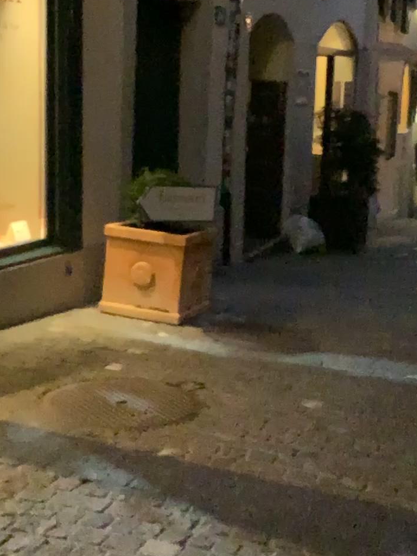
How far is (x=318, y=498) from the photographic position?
3.33m

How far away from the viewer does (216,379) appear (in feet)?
15.4

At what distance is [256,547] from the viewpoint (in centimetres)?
297

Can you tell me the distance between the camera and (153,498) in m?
3.27

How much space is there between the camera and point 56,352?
496 cm

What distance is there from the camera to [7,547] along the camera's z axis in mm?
2859

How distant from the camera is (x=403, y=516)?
126 inches

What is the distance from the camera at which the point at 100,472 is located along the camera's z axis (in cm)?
347
